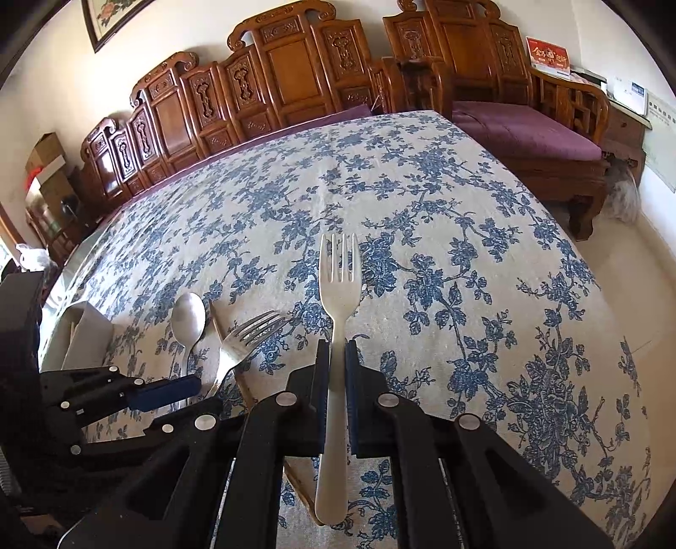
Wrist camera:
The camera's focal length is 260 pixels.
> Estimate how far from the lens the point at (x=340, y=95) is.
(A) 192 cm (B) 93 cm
B
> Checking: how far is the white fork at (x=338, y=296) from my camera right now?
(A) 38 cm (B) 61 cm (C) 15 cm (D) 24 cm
C
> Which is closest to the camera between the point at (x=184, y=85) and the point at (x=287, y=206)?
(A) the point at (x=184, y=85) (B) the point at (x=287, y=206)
B
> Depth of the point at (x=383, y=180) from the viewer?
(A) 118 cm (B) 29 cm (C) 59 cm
B
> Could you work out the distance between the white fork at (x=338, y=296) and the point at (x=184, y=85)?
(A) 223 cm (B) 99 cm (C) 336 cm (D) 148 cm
D
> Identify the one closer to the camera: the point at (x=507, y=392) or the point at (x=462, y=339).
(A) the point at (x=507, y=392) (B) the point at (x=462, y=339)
A
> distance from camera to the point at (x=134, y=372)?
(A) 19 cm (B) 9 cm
A
